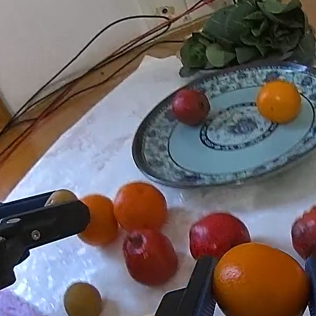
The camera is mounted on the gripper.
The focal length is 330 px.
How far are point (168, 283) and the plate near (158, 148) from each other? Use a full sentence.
As the crow flies, point (168, 283) to the plate near (158, 148) is 127 millimetres.
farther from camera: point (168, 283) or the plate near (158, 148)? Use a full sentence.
Comparing point (168, 283) with the plate near (158, 148), the object at greater depth is the plate near (158, 148).
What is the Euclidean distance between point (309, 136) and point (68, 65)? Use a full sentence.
Measured point to point, point (309, 136) and point (68, 65) are 510 millimetres apart.
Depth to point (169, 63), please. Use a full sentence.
The z-distance from the camera to point (169, 63) is 474 millimetres.
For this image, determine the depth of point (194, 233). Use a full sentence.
The camera is separated from point (194, 233) by 164 millimetres.
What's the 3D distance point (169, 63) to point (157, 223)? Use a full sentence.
Between point (169, 63) and point (157, 223), the distance is 328 millimetres.
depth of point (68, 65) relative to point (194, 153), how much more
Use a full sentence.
From the viewpoint, point (68, 65) is farther than point (194, 153) by approximately 345 millimetres.
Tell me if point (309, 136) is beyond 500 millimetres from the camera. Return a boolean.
false
